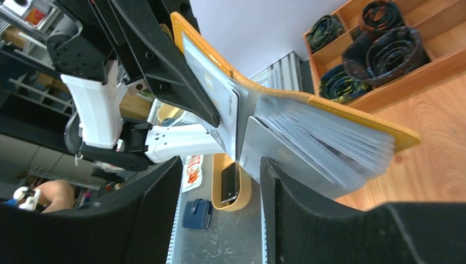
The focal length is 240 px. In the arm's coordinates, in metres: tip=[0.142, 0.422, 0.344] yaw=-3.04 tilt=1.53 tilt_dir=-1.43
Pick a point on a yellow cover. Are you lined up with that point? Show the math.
Yellow cover: at (406, 136)
Spot straight below the gripper: (380, 245)
Offset right in the picture ≈ 0.093 m
Offset up in the picture ≈ -0.016 m (as if seen from straight overhead; perspective puts the point's pixel above the landing spot)
Picture right, in the arm's axes = (cos(yaw), sin(yaw)) = (cos(-3.04), sin(-3.04)) = (-0.995, -0.101)
Picture up, in the arm's axes = (-sin(yaw), cos(yaw)) = (0.101, -0.995)
Move = offset right × picture right + offset up × picture up = 0.093 × (-0.995, -0.101) + (-0.016) × (0.101, -0.995) = (-0.094, 0.007) m
Goal = tip + move = (0.142, 0.422) + (-0.094, 0.007) = (0.048, 0.429) m
Distance to move = √((-0.094)² + 0.007²) = 0.094 m
Lined up (within 0.02 m)? 0.094 ≥ 0.02, so no
